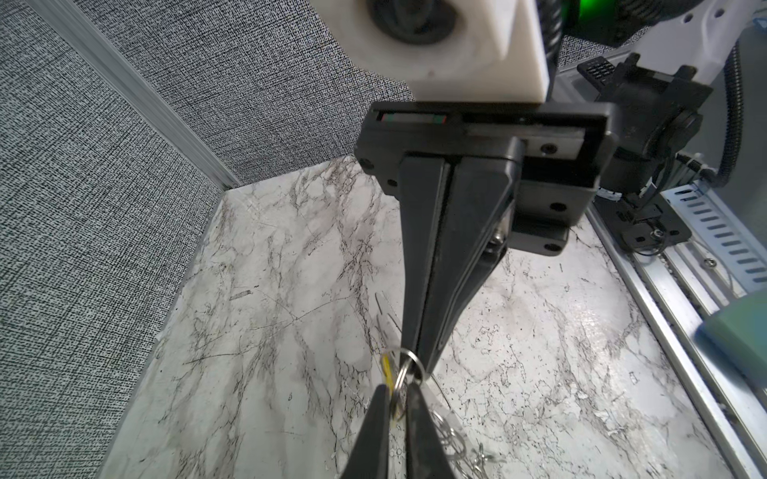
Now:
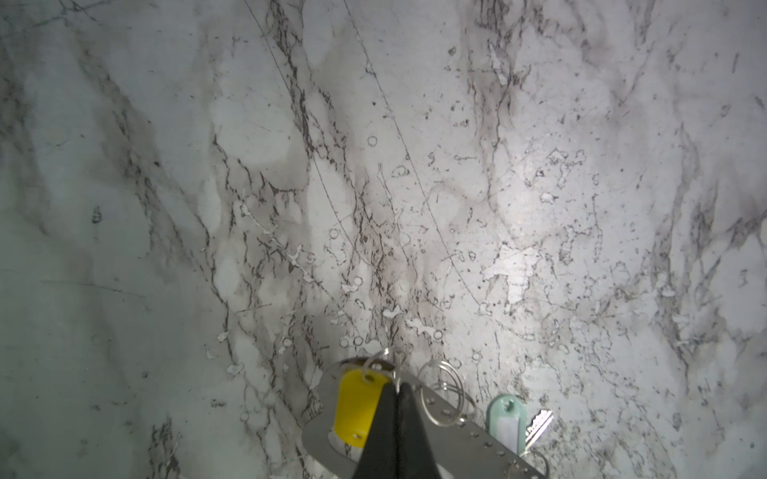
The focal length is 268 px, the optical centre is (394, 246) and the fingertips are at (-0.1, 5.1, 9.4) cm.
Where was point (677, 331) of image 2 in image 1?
[603, 423]
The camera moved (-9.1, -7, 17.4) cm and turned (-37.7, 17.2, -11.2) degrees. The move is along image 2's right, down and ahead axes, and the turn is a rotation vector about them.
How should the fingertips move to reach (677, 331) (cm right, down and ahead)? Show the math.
Match in image 1: (603, 423)
Lens distortion: small
Corrected for the turn = (603, 423) rotated by (37.7, -17.2, 11.2) degrees = (460, 237)
Parallax in x = 460 - 677 = -217 px
Pixels from centre = 460 - 394 = 66 px
Depth = (focal length * move right - pixels from centre * move ahead) / parallax = (268 * (-9.1) - 66 * 17.4) / (-217) = (-2438.8 - 1148.4) / (-217) = -3587.2 / (-217) = 16.5 cm
Right of the camera: about 17.4 cm
Down from the camera: about 4.9 cm
From the fingertips = (right, down, depth) - fingertips = (17.4, 4.9, 16.5) - (-0.1, 5.1, 9.4) = (17.5, -0.2, 7.1) cm
Would closing now pinch that exact spot? no
